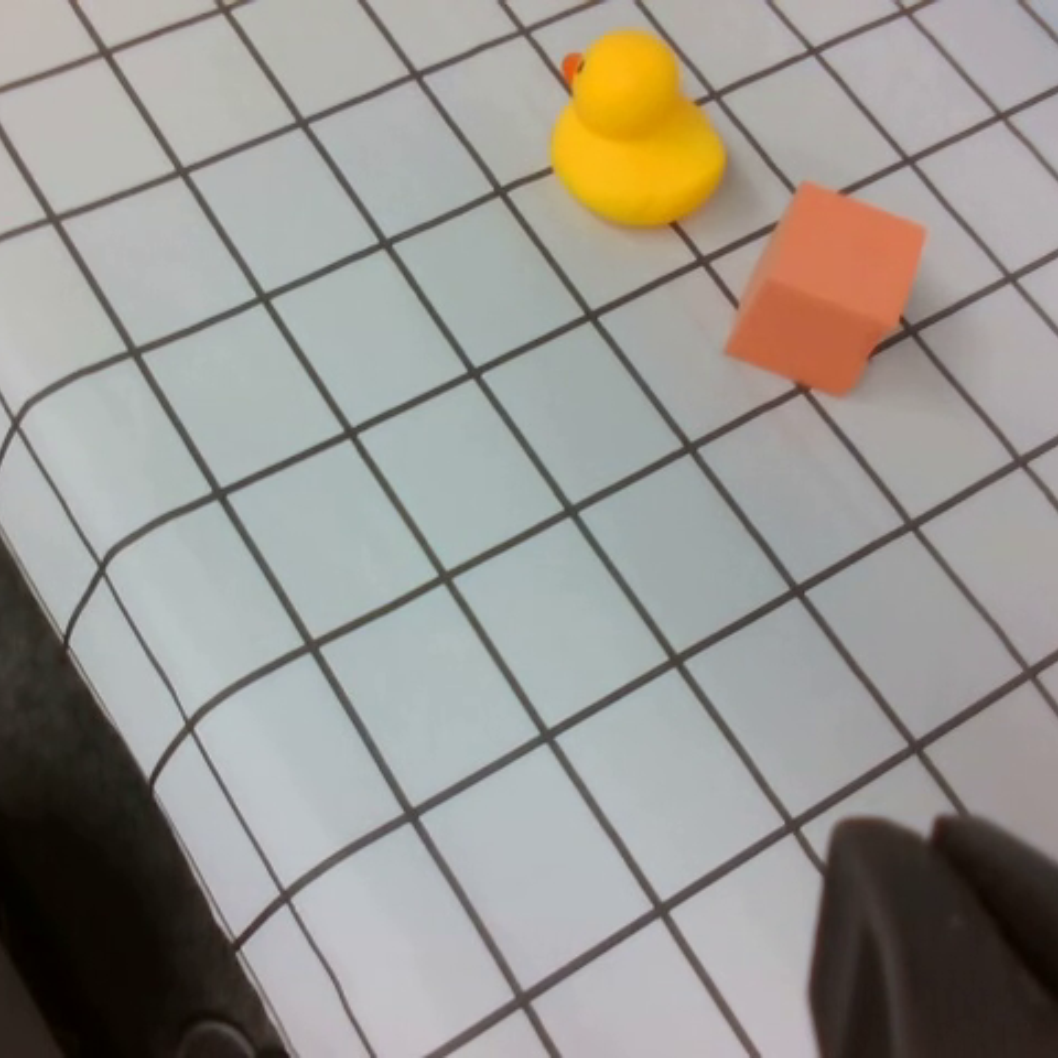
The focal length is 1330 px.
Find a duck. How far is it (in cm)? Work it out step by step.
Location: (635, 133)
Opposite edges: (582, 55), (674, 221)
Span in pixels = sqrt((674 - 582)**2 + (221 - 55)**2) = 190 px
Actual span ~ 5.5 cm
Distance from the camera = focal length * actual span / span in pixels = 1330 * 5.5 / 190 = 38.5 cm
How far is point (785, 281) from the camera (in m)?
0.352
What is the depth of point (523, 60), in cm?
41.9
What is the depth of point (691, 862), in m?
0.329
